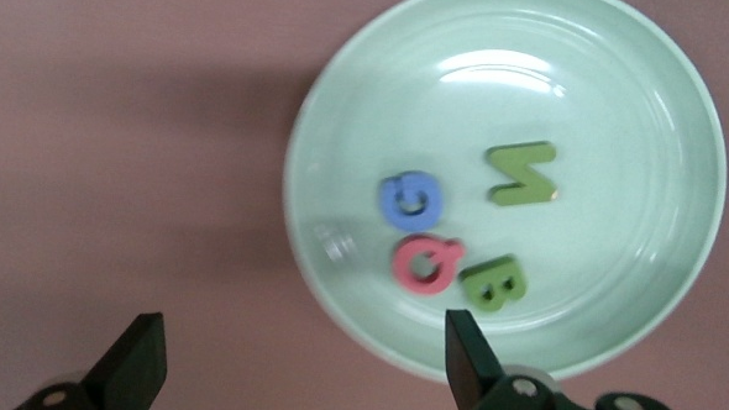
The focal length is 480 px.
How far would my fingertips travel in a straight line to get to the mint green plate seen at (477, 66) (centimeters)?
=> That's about 14.5 cm.
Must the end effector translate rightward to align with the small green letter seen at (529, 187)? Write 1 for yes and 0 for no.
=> 1
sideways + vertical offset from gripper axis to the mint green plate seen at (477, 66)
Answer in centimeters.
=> To line the gripper up with the mint green plate seen at (477, 66) in its own frame, it should move 8.1 cm to the right and 9.0 cm up.
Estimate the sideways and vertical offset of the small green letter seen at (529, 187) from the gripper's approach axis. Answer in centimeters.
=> Go 10.8 cm to the right and 3.0 cm up.
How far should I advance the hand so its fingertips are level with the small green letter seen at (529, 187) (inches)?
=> Close to 3.0 in.
